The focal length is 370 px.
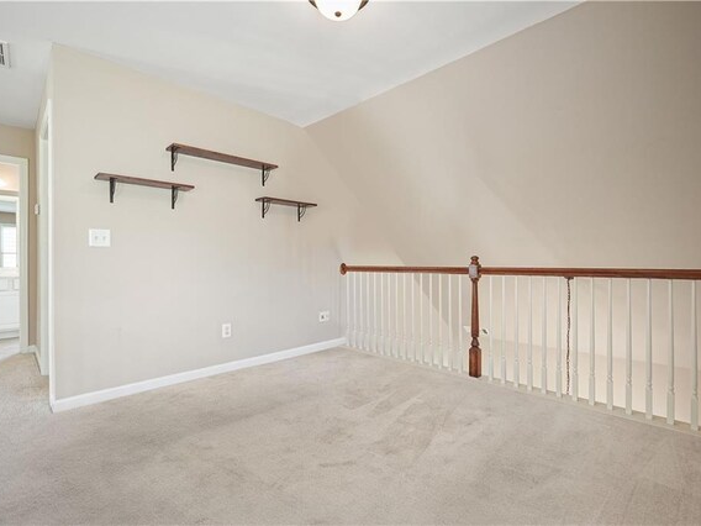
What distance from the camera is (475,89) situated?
2.76 m

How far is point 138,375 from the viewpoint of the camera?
2.87 metres

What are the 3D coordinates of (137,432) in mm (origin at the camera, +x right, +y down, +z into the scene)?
(-1240, 989, 2191)

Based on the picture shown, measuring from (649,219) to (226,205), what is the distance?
3.39 m

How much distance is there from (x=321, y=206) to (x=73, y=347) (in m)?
2.55

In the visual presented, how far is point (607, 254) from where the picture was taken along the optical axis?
314 centimetres

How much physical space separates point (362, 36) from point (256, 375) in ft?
8.94

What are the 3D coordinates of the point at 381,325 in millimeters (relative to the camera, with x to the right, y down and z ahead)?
(332, 657, 3919)

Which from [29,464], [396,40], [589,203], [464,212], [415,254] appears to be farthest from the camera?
[415,254]

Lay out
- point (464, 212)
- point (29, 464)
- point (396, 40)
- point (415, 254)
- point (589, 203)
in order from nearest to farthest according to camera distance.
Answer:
point (29, 464) < point (396, 40) < point (589, 203) < point (464, 212) < point (415, 254)

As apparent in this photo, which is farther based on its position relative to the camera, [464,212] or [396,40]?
[464,212]

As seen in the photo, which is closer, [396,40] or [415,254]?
[396,40]

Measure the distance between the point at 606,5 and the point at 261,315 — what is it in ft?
11.1

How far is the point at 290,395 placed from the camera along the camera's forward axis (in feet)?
9.06

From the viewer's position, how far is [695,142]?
87.7 inches

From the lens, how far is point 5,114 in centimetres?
371

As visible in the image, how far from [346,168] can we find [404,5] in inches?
88.2

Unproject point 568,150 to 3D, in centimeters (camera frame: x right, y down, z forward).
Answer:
(160, -83, 271)

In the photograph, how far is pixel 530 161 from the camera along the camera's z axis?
2.94 meters

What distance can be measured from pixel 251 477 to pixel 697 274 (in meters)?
2.57

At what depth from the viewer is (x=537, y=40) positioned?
2305 millimetres

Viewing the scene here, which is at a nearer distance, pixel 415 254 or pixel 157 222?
pixel 157 222

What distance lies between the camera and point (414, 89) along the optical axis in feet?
9.94
